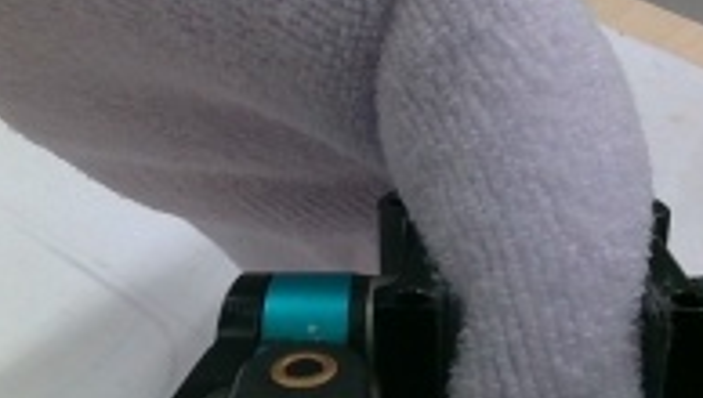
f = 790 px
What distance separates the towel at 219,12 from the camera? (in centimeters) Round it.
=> 9 centimeters.
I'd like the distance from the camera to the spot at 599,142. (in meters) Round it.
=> 0.08 meters.
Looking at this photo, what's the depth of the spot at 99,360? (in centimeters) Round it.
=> 25 centimeters.
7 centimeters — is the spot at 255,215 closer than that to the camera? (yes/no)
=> No.
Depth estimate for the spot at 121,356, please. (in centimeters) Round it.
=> 25 centimeters.
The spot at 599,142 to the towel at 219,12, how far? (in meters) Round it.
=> 0.04 meters.
